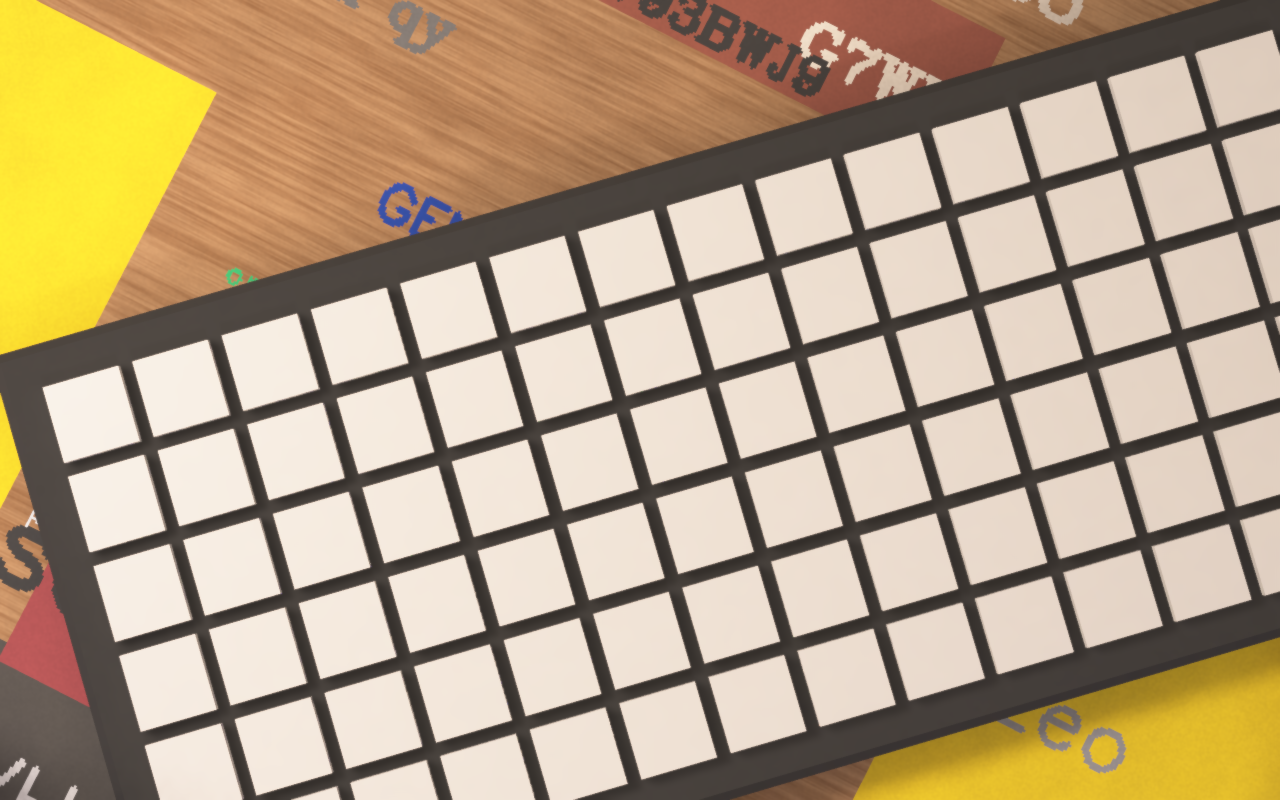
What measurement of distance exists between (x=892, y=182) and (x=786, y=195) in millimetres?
22

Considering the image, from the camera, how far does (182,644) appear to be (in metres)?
0.62

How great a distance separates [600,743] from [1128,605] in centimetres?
11.2

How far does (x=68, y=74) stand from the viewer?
638 millimetres

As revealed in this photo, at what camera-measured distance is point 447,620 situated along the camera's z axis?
0.62 meters

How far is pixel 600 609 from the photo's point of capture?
0.62 m

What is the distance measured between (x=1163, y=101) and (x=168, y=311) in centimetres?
20.9

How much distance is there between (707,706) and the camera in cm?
62.0

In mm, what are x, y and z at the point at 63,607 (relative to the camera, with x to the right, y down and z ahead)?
(-118, 43, 621)

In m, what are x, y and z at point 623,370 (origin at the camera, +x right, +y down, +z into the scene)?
(-0.003, -0.006, 0.619)

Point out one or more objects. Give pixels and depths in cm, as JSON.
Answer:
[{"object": "keyboard", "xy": [699, 453], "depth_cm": 61.9}]

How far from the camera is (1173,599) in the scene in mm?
619

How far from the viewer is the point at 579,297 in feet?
2.03

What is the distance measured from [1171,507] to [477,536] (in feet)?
0.47

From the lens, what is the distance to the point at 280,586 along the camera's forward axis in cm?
62.0
